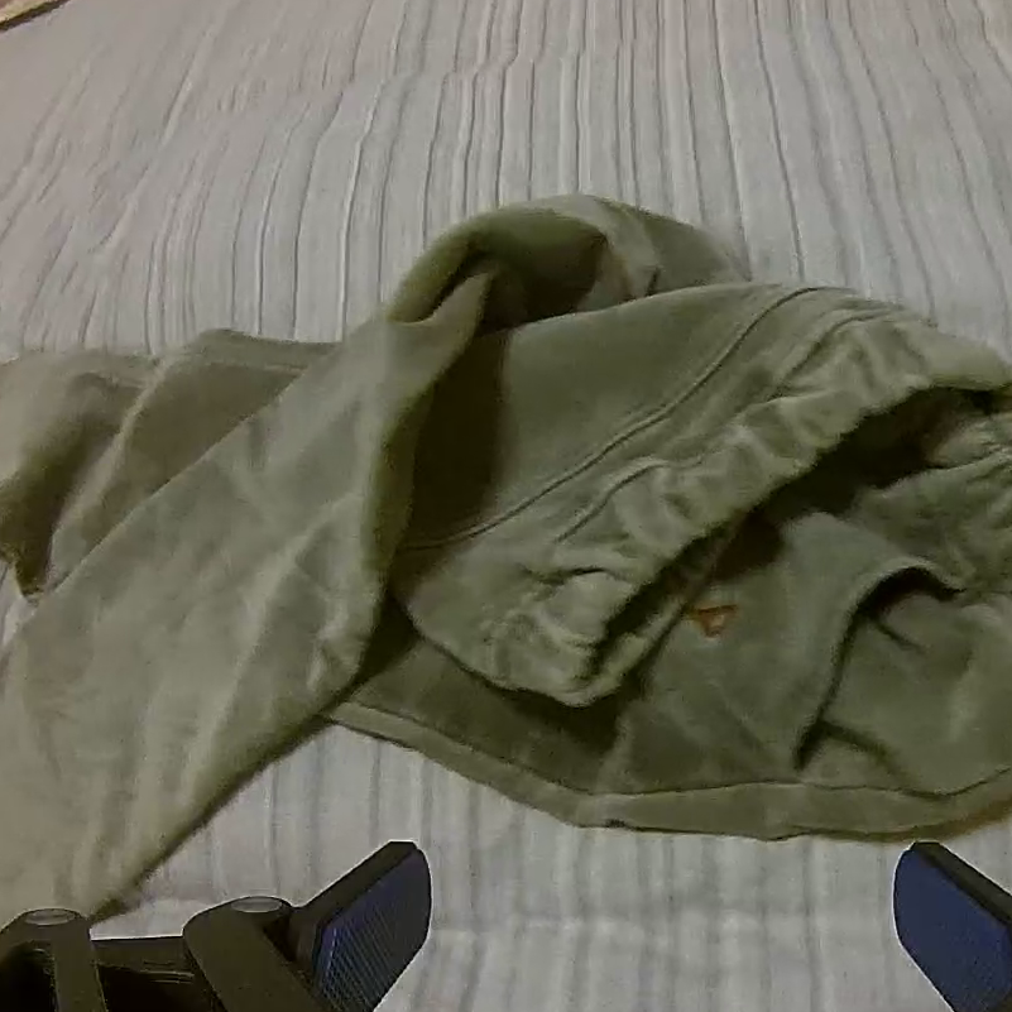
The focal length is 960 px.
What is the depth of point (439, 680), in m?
0.378
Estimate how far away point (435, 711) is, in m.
0.379
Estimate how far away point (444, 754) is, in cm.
38.0
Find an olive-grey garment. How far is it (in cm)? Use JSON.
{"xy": [624, 528], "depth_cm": 33.7}
